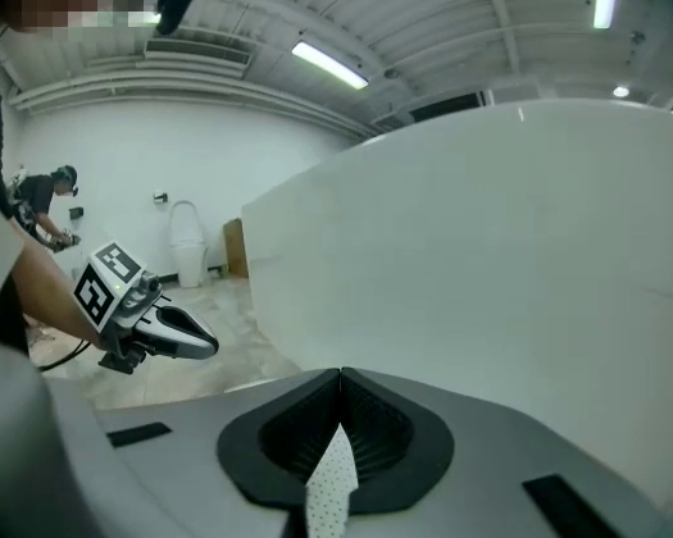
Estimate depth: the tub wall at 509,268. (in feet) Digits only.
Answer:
0.6
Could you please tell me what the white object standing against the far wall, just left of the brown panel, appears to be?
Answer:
A white toilet
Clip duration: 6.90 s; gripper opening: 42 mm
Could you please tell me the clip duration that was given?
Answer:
The clip duration given is 6.90 s.
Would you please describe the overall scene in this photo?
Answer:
The photo shows a bright, white-walled indoor space with exposed pipes and strip lights on the ceiling, seen from a gripper holding a pale, dotted piece of material. A large, smooth white surface fills the right side, while a second hand-held gripper with black-and-white square markers is on the left. In the background, a person in dark clothing and a cap is leaning forward near a white toilet.
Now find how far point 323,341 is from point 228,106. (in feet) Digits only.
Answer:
11.6
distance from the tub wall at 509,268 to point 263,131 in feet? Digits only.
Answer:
11.8
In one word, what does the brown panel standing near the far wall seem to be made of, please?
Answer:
Wood
